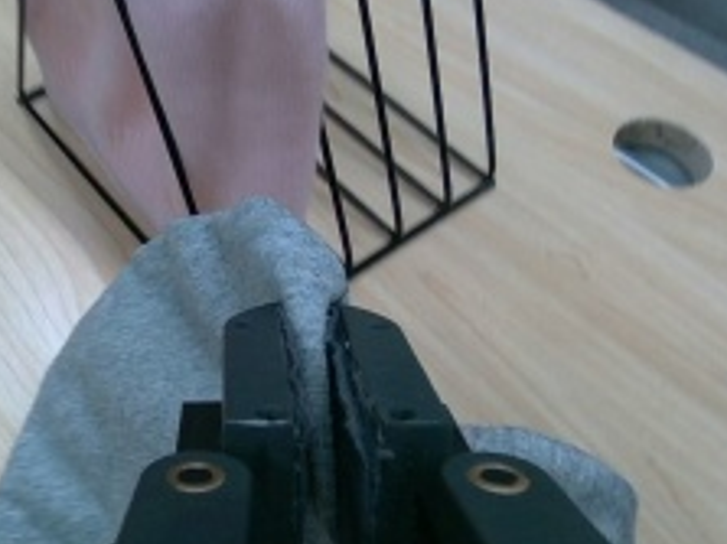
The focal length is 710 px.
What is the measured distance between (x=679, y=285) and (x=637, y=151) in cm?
8.8

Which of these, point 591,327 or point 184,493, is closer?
point 184,493

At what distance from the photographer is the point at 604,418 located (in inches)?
11.77

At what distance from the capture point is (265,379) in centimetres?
8.6

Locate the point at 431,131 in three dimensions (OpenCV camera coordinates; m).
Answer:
(0.033, -0.072, 0.381)

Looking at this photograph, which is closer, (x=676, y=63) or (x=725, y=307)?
(x=725, y=307)

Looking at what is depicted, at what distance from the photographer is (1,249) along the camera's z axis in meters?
0.300

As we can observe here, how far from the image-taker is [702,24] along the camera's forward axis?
60.78 inches

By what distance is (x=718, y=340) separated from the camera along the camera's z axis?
0.332 m

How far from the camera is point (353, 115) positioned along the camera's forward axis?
0.383 metres

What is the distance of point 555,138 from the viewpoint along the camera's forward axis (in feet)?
1.298

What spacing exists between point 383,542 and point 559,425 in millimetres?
230

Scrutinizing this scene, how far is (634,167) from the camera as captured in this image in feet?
1.285

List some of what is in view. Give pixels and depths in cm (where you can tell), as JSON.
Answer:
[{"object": "rack", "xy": [405, 141]}, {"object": "pink felt", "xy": [210, 40], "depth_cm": 21.3}, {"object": "grey felt", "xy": [158, 356]}]

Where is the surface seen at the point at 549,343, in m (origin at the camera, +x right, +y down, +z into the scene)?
(0.077, 0.031, 0.316)

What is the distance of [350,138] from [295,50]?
155mm

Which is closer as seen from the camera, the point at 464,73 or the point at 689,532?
the point at 689,532

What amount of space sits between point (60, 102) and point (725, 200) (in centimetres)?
33.1
